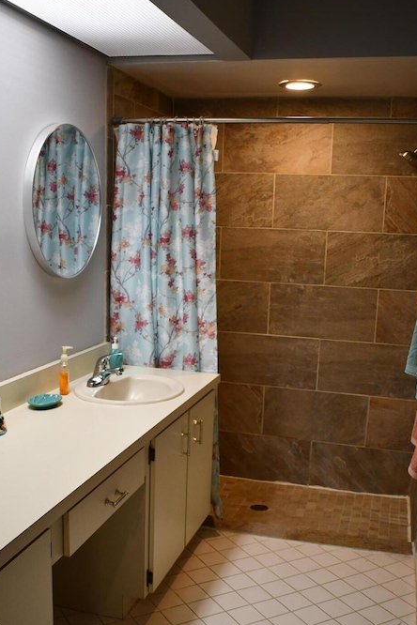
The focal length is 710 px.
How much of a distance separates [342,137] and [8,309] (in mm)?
2028

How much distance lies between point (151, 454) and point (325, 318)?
1683mm

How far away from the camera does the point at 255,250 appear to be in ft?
12.7

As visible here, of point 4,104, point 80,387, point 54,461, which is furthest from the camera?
point 80,387

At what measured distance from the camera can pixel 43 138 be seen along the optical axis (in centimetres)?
257

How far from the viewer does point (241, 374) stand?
13.0 feet

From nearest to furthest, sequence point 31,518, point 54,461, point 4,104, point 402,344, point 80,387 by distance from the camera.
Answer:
point 31,518 < point 54,461 < point 4,104 < point 80,387 < point 402,344

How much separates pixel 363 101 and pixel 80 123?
1.53 m

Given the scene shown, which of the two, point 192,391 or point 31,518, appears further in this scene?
point 192,391

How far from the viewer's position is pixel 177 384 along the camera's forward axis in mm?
2891

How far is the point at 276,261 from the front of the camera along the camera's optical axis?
3.84 meters

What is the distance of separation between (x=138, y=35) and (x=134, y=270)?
0.98 m

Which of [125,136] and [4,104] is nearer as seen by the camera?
[4,104]

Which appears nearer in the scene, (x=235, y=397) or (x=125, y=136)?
(x=125, y=136)

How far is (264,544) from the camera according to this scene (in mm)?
3184

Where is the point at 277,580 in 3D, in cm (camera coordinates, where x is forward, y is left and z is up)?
(288, -28, -110)

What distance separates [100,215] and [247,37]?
0.91 m

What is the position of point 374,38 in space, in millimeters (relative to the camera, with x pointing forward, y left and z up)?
(2755, -618, 1017)

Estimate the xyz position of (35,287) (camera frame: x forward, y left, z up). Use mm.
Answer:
(2625, 636, 90)

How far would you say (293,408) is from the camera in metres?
3.91

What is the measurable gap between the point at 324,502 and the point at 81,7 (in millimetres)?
2621

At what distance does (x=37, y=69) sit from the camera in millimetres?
2559

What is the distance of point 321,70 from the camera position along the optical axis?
10.0ft
